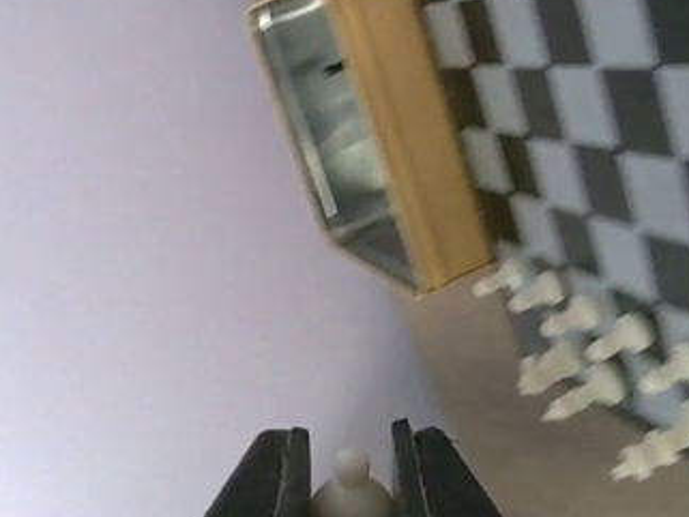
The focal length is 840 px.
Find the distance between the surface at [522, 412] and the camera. 56.4 cm
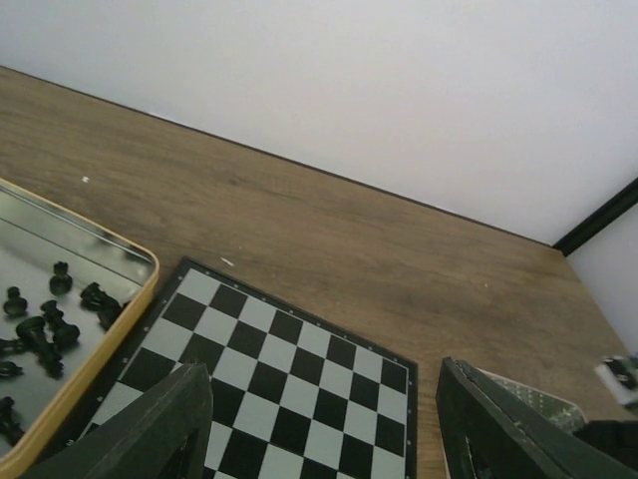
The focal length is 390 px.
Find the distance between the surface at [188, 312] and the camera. 35.8 cm
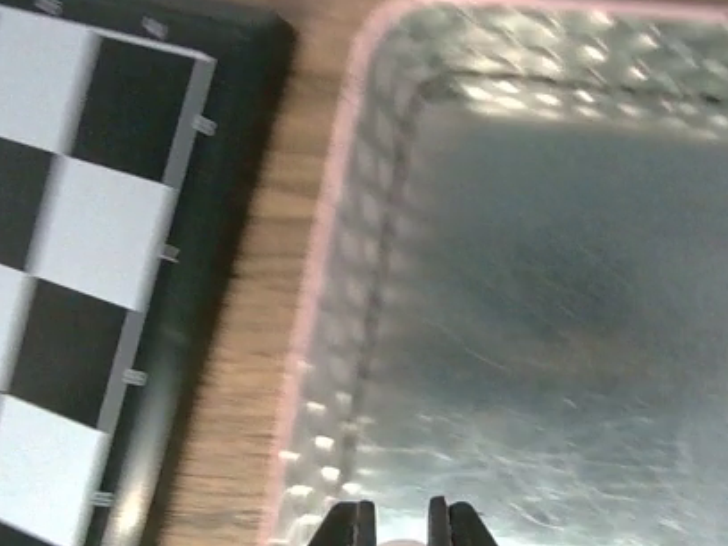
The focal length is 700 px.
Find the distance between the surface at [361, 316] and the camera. 15.9 cm
